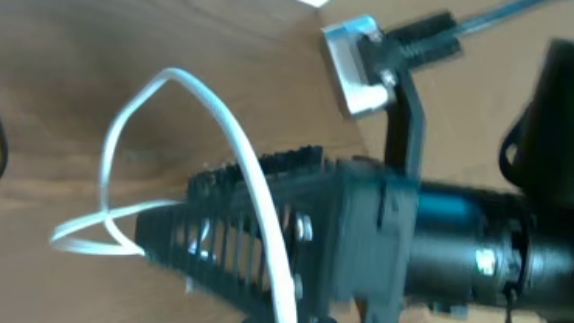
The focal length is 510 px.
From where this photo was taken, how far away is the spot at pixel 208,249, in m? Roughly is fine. From where the picture was taken, the spot at pixel 208,249 is about 0.18 m away.
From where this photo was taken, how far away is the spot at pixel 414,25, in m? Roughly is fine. From where the picture was taken, the spot at pixel 414,25 is about 0.22 m away.
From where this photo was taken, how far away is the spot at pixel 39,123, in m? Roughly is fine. From where the picture was taken, the spot at pixel 39,123 is about 0.47 m away.
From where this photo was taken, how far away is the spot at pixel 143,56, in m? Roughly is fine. From where the picture was taken, the spot at pixel 143,56 is about 0.61 m away.
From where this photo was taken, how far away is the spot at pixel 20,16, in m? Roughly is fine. From where the picture was taken, the spot at pixel 20,16 is about 0.50 m away.
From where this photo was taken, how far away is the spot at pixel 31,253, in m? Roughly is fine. From where the picture was taken, the spot at pixel 31,253 is about 0.42 m away.
